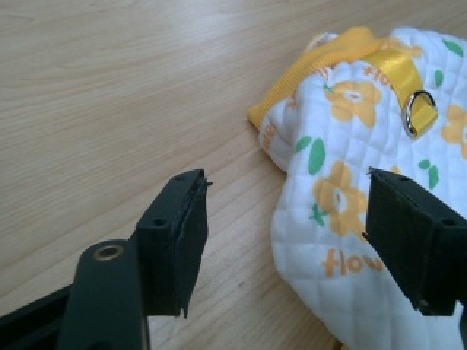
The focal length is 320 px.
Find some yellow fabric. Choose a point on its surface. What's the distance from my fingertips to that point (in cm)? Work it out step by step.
Where the fingertips would meet: at (281, 196), depth ~ 11.4 cm
Yellow fabric: at (355, 44), depth ~ 17.3 cm
Ahead = object depth - fingertip depth = 17.3 - 11.4 = 5.9 cm
Right of the fingertips ~ 4.6 cm
Down from the fingertips ~ -7.9 cm
Distance = sqrt(ahead**2 + right**2 + down**2) = sqrt(5.9**2 + 4.6**2 + (-7.9)**2) = 10.9 cm
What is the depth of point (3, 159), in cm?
15.9
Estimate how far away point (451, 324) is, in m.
0.086
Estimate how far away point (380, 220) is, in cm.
9.1
